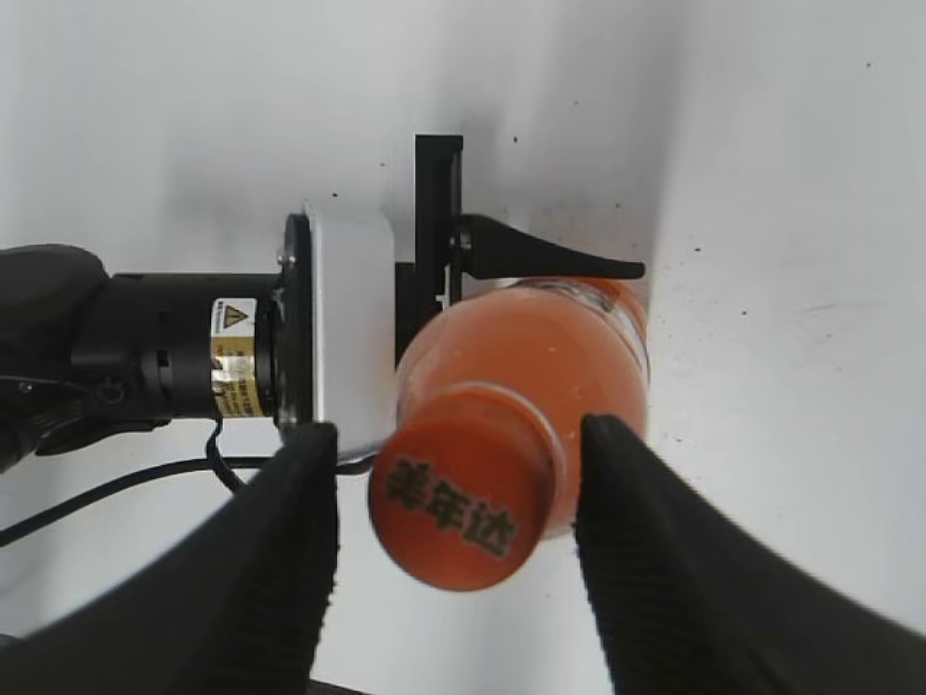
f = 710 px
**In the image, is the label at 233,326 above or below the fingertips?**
above

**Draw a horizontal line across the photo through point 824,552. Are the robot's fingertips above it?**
yes

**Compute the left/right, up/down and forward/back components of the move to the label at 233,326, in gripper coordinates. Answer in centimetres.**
left by 7.6 cm, down by 3.1 cm, forward by 12.8 cm

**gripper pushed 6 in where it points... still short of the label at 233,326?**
no

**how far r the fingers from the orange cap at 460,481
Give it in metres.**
roughly 0.012 m

